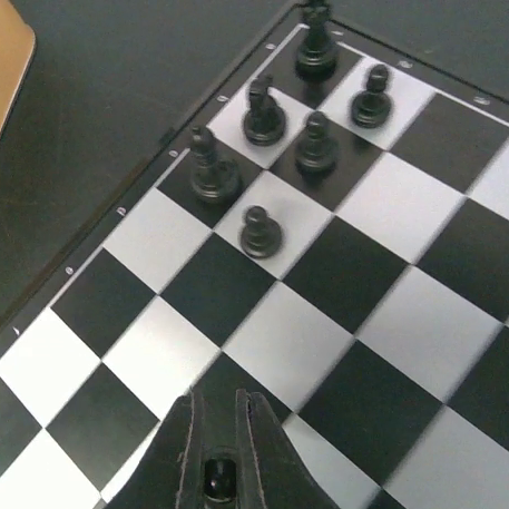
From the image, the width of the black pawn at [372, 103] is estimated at 1 cm.
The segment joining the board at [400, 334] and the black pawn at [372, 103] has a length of 8 cm.
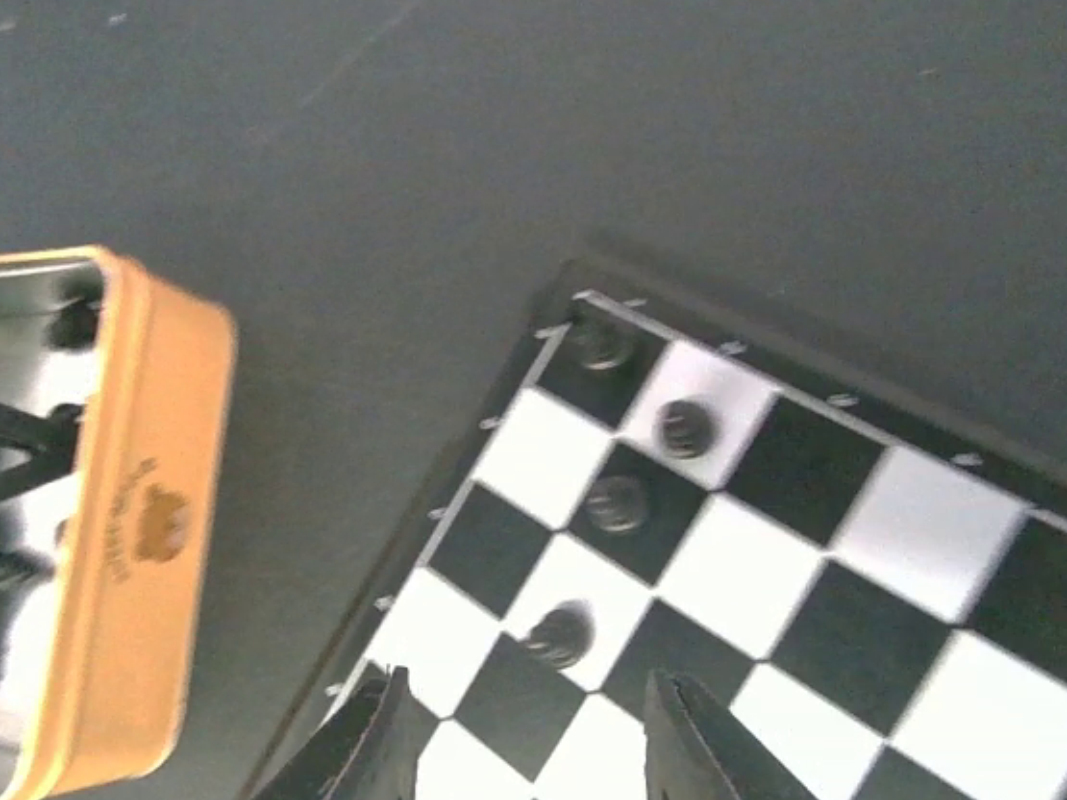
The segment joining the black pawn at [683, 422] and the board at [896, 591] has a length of 7 cm.
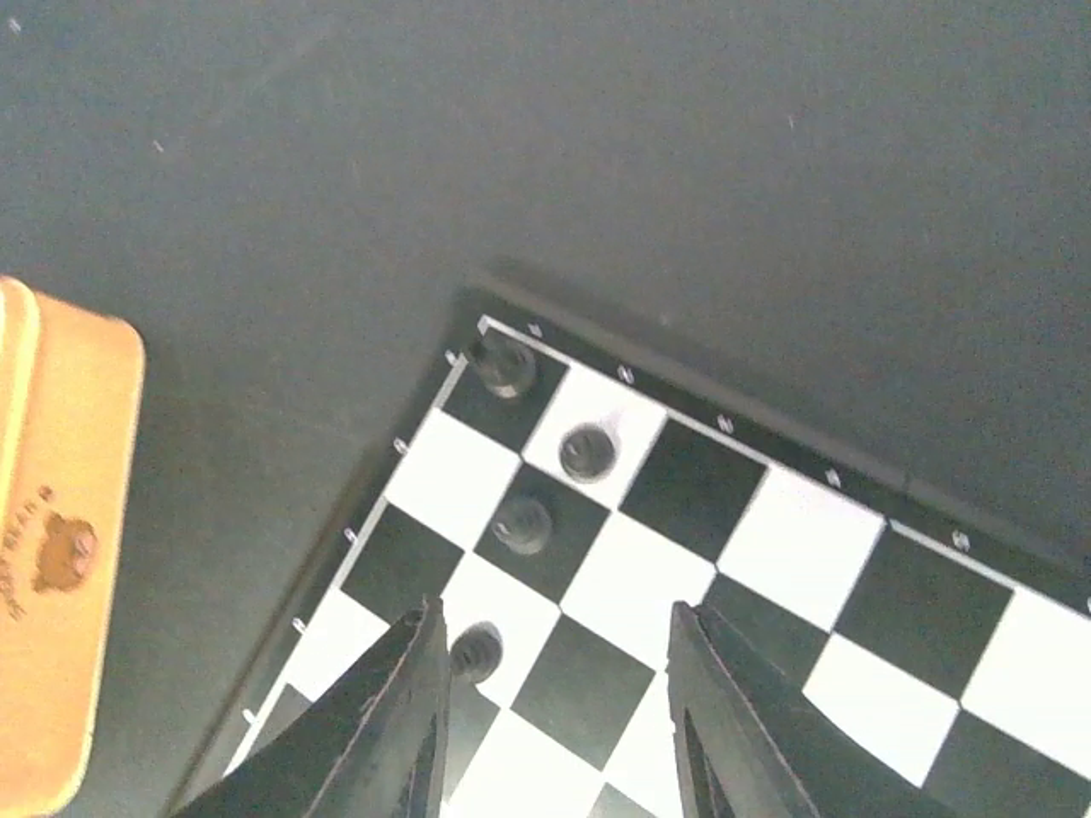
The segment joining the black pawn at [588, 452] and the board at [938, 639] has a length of 10 cm.
